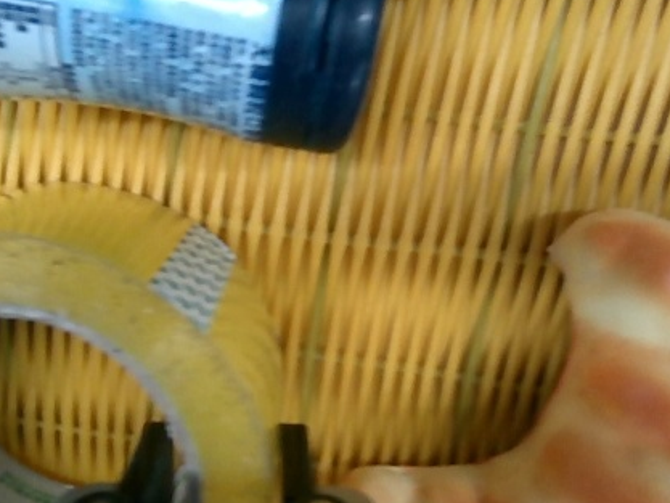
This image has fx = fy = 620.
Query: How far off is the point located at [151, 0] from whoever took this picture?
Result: 10.5 centimetres, roughly.
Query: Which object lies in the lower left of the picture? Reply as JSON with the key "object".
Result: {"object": "roll of tape"}
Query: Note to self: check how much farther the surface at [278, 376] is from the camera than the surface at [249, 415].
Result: My estimate is 4.3 centimetres.
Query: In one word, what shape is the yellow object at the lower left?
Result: Ring
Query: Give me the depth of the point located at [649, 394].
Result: About 15.1 centimetres.
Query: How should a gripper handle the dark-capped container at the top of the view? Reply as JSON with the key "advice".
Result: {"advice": "Grip it gently across its body, and avoid twisting the cap or letting it roll."}
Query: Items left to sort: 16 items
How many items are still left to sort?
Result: There are 16 items left to sort.
